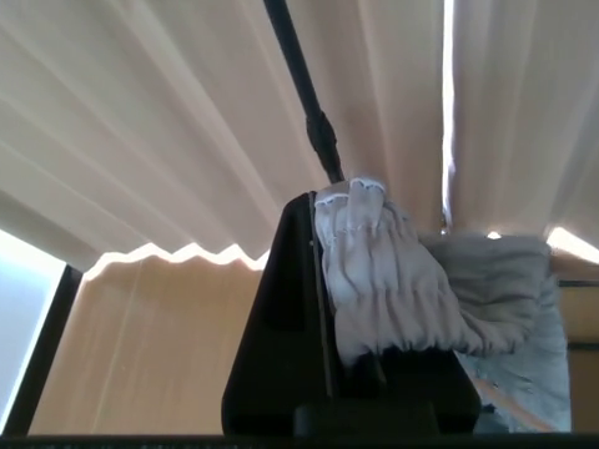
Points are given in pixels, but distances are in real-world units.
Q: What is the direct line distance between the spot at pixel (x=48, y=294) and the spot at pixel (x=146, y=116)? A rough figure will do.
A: ~1.16 m
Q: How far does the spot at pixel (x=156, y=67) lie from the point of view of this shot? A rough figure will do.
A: ~0.75 m
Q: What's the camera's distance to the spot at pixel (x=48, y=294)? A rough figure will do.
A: ~1.62 m
